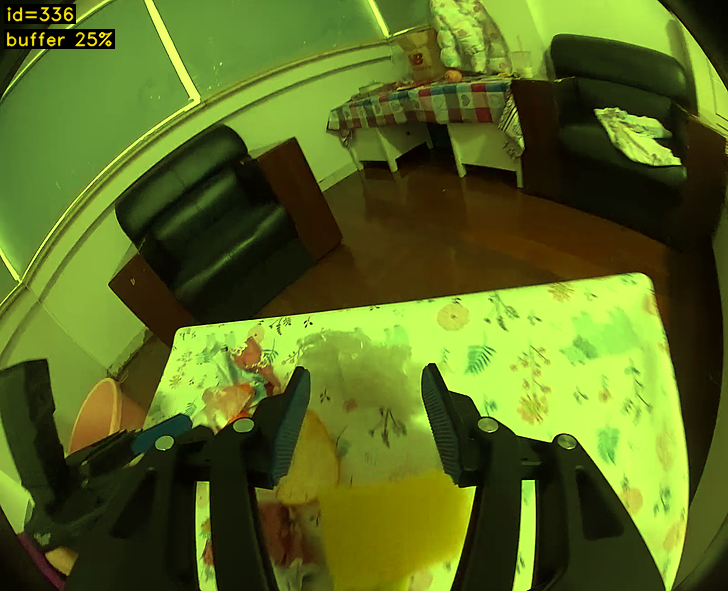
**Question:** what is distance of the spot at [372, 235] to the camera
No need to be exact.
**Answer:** 1264 mm

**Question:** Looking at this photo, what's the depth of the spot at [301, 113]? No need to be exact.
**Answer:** 1535 mm

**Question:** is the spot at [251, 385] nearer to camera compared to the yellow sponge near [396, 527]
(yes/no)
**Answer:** No

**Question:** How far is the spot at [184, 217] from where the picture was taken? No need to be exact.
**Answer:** 1137 mm

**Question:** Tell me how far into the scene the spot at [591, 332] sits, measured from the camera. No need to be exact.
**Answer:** 148 mm

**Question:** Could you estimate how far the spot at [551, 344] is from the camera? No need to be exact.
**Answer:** 158 mm

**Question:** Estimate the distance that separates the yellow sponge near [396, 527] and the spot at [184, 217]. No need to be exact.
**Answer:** 1474 mm

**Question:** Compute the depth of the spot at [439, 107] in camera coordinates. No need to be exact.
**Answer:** 1085 mm

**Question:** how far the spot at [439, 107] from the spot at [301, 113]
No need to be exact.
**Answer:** 955 mm

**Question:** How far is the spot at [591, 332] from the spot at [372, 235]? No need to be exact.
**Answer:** 1168 mm

